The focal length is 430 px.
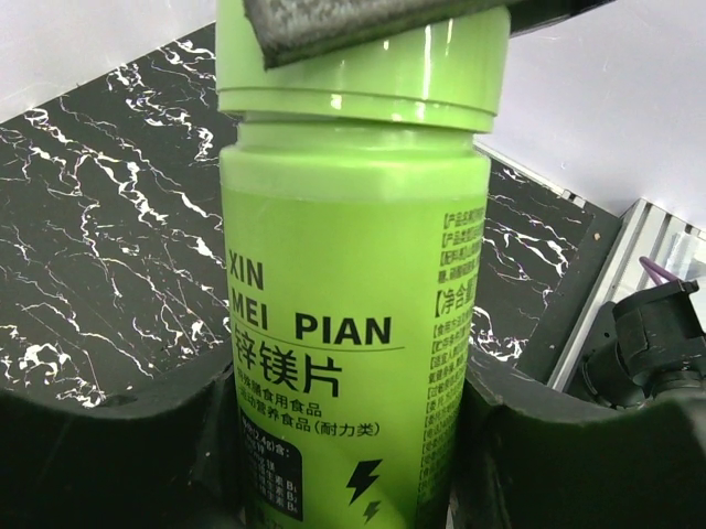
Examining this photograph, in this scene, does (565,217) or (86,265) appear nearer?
(86,265)

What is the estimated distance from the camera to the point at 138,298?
1.480 ft

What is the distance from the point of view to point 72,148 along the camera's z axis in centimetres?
55.3

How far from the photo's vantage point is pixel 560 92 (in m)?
0.588

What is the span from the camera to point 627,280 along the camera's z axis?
0.538m

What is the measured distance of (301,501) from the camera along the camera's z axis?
0.080 meters

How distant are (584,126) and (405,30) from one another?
0.651m

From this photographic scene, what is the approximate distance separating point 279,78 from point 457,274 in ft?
0.137

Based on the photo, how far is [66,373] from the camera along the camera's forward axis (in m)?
0.402

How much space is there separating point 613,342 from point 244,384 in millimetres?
440

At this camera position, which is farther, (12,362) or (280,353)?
(12,362)

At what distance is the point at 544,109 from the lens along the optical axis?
0.616 m

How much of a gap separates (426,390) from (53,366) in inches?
17.65

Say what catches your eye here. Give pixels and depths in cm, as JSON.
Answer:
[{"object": "bottle", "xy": [353, 285], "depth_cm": 6.6}]

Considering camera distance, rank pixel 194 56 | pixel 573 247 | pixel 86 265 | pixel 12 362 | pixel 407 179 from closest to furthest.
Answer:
1. pixel 407 179
2. pixel 12 362
3. pixel 86 265
4. pixel 573 247
5. pixel 194 56

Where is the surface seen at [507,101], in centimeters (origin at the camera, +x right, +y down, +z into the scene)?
(22.9, -24.9, 63.9)

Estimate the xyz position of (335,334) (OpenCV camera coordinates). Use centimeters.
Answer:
(-0.3, 1.1, 6.9)

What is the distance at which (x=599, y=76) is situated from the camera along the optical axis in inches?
21.60
